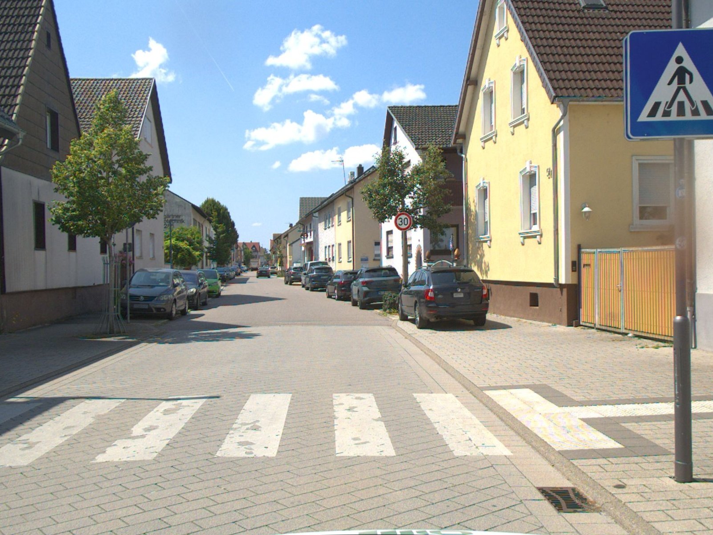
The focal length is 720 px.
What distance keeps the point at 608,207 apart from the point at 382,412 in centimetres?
1121

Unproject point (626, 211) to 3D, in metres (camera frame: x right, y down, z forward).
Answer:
(6.50, -1.27, 17.11)

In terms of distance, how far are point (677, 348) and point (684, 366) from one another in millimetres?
2228

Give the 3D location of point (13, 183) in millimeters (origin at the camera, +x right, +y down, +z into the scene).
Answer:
(-8635, -2004, 18348)

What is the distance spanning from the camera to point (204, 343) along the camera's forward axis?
16.1 m

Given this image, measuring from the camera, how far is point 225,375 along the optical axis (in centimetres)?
1076

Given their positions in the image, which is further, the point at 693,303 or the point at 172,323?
the point at 172,323

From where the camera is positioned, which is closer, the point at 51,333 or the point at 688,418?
the point at 688,418

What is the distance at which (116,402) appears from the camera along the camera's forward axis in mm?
8752

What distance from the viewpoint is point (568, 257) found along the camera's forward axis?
16995 mm

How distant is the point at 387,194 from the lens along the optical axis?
79.1ft

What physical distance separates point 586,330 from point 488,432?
32.8 ft

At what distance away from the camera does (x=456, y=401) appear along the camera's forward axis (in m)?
8.62

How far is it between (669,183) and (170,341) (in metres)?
12.5

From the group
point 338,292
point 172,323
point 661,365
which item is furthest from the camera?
point 338,292

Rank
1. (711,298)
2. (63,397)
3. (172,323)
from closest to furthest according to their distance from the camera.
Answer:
(63,397), (711,298), (172,323)

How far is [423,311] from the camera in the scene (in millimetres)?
17370

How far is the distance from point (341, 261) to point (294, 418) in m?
47.6

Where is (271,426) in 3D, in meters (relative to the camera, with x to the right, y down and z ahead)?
(-0.85, 1.51, 7.20)

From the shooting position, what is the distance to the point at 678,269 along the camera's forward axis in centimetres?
1313

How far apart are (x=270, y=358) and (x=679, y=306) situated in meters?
7.52

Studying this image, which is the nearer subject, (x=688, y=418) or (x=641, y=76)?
(x=641, y=76)

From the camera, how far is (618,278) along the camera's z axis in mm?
15248
